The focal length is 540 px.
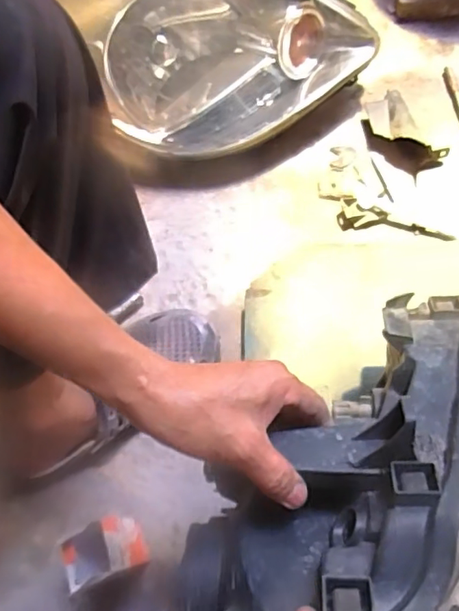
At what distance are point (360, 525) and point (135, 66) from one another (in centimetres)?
63.4

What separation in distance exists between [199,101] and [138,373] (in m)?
0.490

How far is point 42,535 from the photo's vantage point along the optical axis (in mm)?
619

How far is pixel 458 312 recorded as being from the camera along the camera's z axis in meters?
0.468

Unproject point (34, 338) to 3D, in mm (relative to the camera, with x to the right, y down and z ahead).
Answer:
(-105, 17, 309)

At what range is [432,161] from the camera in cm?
71.3

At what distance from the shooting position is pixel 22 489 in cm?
63.2

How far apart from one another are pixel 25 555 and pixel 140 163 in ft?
1.714

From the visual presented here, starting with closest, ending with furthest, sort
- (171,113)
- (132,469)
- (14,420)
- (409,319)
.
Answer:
(409,319)
(14,420)
(132,469)
(171,113)

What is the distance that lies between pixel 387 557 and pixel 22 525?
1.458 ft

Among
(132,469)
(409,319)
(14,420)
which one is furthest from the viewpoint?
(132,469)

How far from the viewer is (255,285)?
64.3 cm

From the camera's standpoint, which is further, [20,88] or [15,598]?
[15,598]

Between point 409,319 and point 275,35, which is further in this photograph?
point 275,35

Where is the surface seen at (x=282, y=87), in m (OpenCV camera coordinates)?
(0.072, -0.292, 0.701)

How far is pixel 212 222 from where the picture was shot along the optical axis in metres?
0.725

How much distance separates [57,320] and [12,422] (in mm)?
290

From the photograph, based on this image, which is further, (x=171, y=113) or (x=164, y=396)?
(x=171, y=113)

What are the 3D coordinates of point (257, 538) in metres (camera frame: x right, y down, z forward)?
(0.021, 0.157, 0.377)

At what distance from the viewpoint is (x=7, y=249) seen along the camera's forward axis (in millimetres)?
299

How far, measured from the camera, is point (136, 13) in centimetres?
65.8

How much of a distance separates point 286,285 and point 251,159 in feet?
0.875

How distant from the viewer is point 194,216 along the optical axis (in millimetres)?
729
